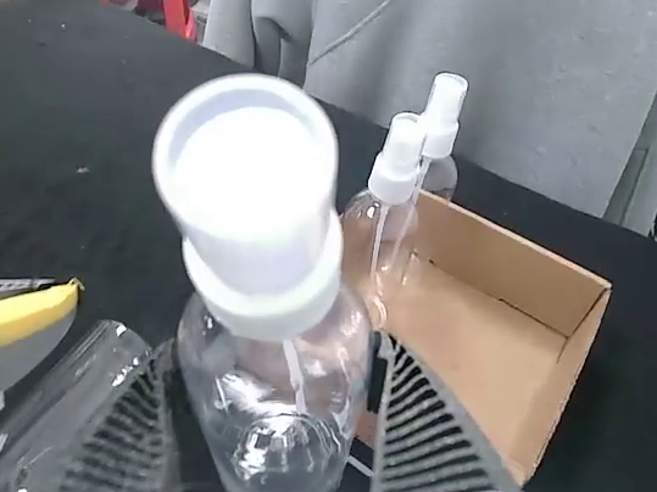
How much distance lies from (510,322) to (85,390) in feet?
0.847

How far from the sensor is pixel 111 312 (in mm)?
338

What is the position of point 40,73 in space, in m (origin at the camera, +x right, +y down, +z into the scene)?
(-0.270, -0.162, 0.513)

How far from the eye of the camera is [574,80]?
572mm

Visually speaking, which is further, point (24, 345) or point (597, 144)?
point (597, 144)

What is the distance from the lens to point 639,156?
24.12 inches

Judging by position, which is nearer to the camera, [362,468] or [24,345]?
[24,345]

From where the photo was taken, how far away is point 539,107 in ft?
1.972

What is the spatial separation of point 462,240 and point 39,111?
373mm

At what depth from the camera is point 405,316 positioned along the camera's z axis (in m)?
0.359

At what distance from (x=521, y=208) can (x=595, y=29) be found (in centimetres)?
22.8

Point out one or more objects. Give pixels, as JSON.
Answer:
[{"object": "capped bottle", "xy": [274, 452]}]

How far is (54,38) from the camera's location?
1.829 feet

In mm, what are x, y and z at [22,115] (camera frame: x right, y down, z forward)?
(-263, -113, 468)

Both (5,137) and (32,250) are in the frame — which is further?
(5,137)

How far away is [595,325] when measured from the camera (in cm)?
30.7

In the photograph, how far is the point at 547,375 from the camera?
0.341 metres

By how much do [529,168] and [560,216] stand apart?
205mm
